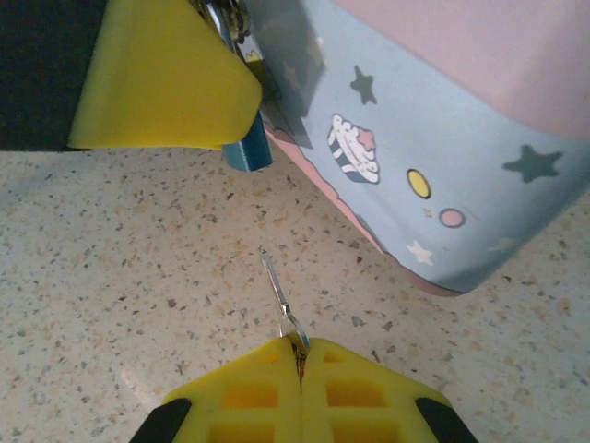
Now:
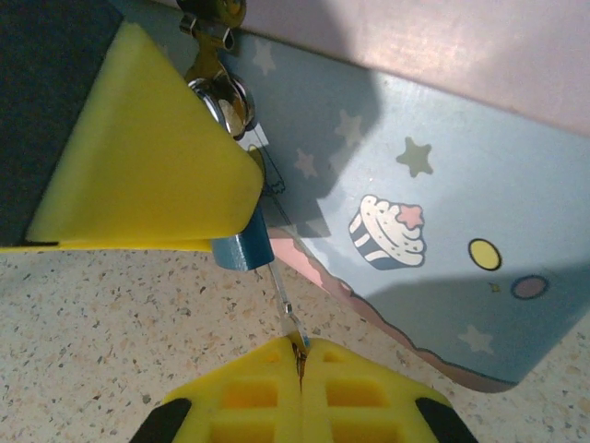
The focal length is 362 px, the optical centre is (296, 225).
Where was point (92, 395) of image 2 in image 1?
[118, 296]
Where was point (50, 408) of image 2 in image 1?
[77, 305]
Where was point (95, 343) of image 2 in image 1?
[119, 246]
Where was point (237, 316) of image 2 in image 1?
[267, 225]
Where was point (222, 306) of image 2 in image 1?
[251, 214]
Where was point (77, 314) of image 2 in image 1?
[100, 216]
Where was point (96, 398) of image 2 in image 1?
[121, 299]
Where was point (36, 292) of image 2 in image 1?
[58, 192]
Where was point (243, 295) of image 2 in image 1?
[275, 204]
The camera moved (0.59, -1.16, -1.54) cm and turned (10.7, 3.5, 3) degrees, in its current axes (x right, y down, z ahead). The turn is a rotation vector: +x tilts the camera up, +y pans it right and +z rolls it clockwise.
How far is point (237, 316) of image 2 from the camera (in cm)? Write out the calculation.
Match in image 1: (267, 225)
Lens distortion: small
Without the rotation = (267, 225) rotated by (-10.7, -3.5, -3) degrees = (246, 296)
Shift in y = 296 − 316 = -20 px
Pixels from centre = 296 − 225 = 71 px
Depth = (focal length × move down − pixels from centre × move ahead) ÷ shift = (362 × (-1.16) − 71 × (-1.54)) ÷ (-20) = (-419.92 − (-109.34)) ÷ (-20) = -310.58 ÷ (-20) = 15.5 cm
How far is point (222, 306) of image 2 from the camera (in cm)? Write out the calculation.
Match in image 1: (251, 214)
Lens distortion: small
Without the rotation = (251, 214) rotated by (-10.7, -3.5, -3) degrees = (229, 285)
Shift in y = 285 − 306 = -21 px
Pixels from centre = 285 − 225 = 60 px
Depth = (focal length × move down − pixels from centre × move ahead) ÷ shift = (362 × (-1.16) − 60 × (-1.54)) ÷ (-21) = (-419.92 − (-92.4)) ÷ (-21) = -327.52 ÷ (-21) = 15.6 cm
